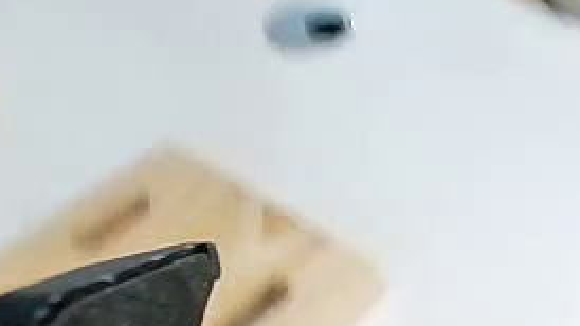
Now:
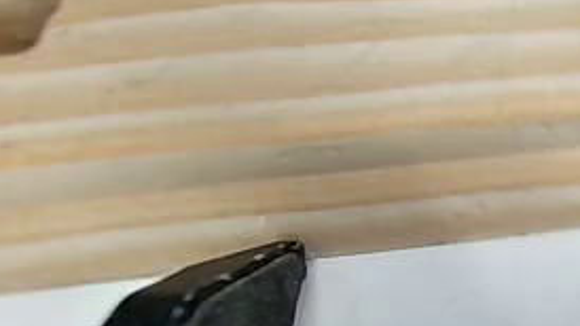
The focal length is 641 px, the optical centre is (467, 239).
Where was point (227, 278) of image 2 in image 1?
on the gripper
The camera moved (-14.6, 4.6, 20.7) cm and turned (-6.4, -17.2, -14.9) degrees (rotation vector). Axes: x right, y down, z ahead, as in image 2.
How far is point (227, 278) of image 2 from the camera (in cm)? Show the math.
Same point in image 1: it moves with the camera, so can't triangulate
Estimated depth ≈ 7.7 cm
